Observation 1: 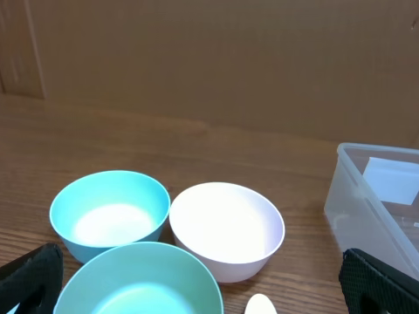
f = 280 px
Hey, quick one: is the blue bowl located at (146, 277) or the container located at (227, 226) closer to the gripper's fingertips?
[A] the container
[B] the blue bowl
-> B
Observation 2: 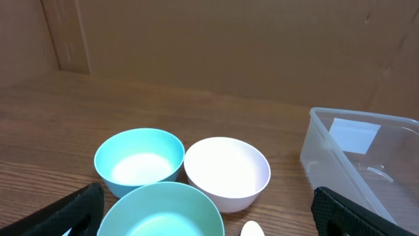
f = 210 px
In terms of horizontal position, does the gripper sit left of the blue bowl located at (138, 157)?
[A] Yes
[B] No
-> B
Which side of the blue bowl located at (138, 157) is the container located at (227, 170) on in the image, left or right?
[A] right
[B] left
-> A
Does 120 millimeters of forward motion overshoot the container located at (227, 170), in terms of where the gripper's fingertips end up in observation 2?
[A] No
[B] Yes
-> A
